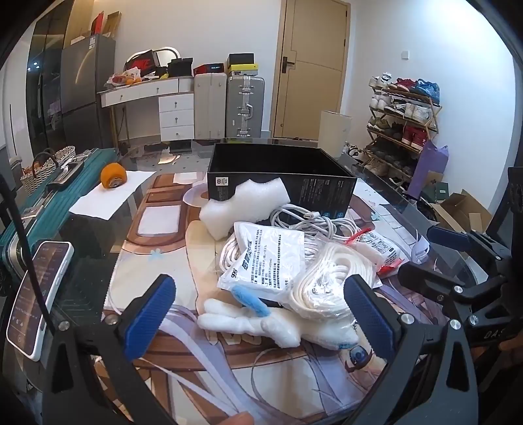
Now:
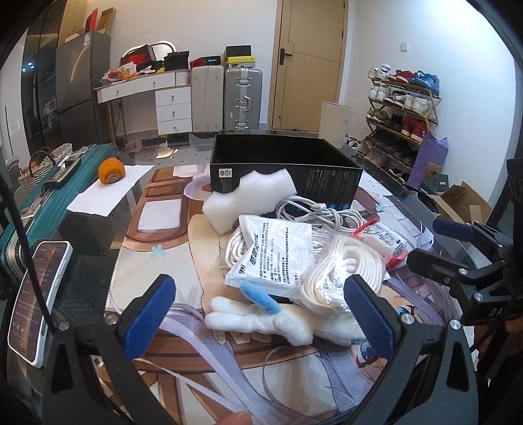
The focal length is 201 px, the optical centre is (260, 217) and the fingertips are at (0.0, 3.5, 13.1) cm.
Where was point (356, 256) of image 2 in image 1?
[346, 263]
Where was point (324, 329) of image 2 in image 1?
[312, 333]
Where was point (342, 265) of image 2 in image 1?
[332, 272]
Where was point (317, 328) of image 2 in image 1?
[305, 332]
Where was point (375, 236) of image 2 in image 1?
[368, 244]
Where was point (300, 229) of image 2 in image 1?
[292, 236]
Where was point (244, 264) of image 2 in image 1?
[236, 269]
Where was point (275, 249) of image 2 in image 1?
[267, 255]
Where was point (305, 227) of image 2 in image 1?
[298, 234]
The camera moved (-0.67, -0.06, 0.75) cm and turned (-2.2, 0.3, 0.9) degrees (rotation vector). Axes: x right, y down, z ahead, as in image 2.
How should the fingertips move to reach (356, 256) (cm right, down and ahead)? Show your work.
Match in image 1: (346, 263)
Lens distortion: too large to triangulate
Depth ≈ 16.0 cm
Right of the camera ≈ 8.4 cm
Down from the camera ≈ 3.4 cm
Offset = (right, down, depth) − fingertips = (8.4, 3.4, 16.0) − (0.0, 3.5, 13.1) = (8.4, -0.1, 2.9) cm
Between the fingers? no
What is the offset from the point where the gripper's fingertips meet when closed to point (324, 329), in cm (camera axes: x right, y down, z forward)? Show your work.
Match in image 1: (312, 333)
Lens distortion: too large to triangulate
Depth ≈ 11.8 cm
Right of the camera ≈ 4.4 cm
Down from the camera ≈ 7.7 cm
Offset = (right, down, depth) − fingertips = (4.4, 7.7, 11.8) − (0.0, 3.5, 13.1) = (4.4, 4.2, -1.3) cm
Between the fingers? no
